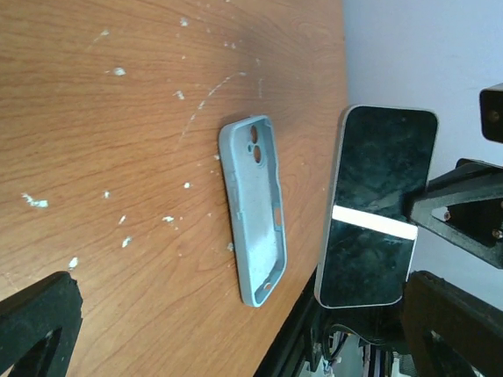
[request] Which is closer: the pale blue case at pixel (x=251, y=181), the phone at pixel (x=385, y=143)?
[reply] phone
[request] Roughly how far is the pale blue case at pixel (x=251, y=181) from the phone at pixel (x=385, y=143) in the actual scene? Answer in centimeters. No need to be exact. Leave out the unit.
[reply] 11
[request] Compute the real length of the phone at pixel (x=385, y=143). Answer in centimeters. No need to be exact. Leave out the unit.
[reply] 14
